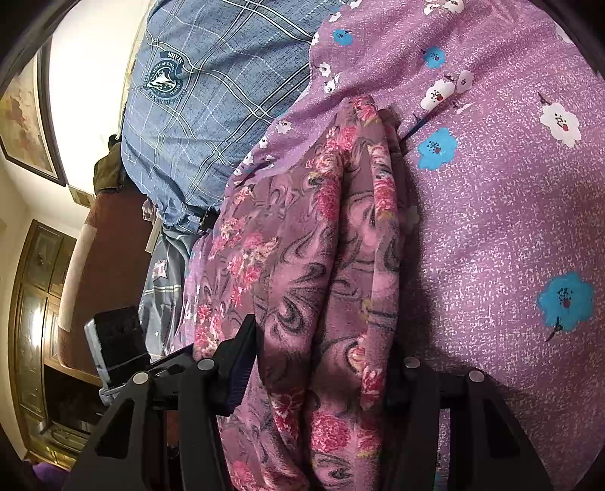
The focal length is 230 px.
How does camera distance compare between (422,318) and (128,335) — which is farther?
(128,335)

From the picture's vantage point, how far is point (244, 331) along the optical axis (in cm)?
9.9

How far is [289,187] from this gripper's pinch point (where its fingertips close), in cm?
8.9

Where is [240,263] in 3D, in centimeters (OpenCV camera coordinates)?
(-4.6, 0.4, 16.1)

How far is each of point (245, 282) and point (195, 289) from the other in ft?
1.261

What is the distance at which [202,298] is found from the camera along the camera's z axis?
0.204 metres

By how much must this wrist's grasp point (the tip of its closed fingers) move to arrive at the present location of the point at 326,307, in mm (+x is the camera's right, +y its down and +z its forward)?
(8, -16, -33)

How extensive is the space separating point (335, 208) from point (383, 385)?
0.082 metres

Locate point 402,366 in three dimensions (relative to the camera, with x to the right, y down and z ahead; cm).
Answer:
(3.6, 4.0, 7.3)

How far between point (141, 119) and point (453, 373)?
71.2 cm

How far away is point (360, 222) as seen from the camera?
0.342 ft

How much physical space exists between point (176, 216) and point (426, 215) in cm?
74.6

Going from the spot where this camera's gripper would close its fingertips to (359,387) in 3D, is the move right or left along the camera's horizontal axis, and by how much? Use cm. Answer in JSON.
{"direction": "right", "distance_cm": 1.9}

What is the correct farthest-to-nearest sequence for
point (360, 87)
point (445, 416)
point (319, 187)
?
point (360, 87) → point (319, 187) → point (445, 416)

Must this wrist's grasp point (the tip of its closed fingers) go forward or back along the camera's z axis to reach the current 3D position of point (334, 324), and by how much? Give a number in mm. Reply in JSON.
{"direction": "back", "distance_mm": 38}

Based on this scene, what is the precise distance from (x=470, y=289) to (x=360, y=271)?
0.047 meters

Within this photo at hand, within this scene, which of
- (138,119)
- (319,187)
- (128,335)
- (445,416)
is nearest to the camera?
(445,416)

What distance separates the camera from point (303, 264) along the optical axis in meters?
0.102

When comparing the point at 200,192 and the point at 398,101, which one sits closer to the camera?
the point at 398,101

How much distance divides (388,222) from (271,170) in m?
0.262

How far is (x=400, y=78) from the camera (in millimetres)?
140

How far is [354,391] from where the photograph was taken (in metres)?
0.075

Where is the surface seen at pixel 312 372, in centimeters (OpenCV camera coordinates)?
(0.3, 4.7, 8.7)

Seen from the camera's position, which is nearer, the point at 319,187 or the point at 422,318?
the point at 422,318

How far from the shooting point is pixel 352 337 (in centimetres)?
8.5

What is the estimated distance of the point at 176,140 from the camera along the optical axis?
43.1cm

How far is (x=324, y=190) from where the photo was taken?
11.5 centimetres
